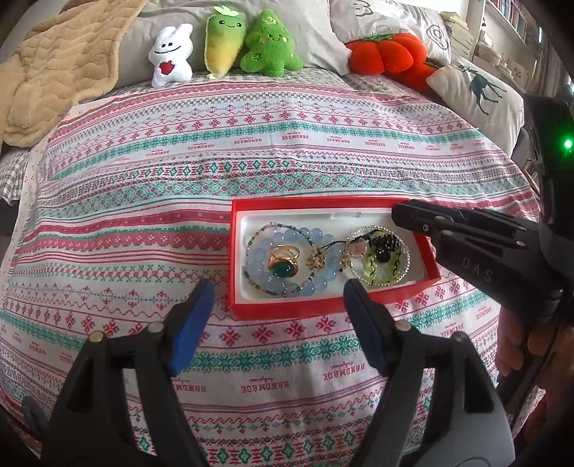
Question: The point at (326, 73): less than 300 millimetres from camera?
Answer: no

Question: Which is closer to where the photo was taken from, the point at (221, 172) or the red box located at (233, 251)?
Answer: red box located at (233, 251)

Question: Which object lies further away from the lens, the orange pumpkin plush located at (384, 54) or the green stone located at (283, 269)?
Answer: orange pumpkin plush

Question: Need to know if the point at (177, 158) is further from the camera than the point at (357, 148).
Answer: no

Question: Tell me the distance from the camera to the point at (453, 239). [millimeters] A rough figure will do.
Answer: 87

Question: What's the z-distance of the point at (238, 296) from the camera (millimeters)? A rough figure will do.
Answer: 151

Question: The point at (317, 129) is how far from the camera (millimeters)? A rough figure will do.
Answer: 322

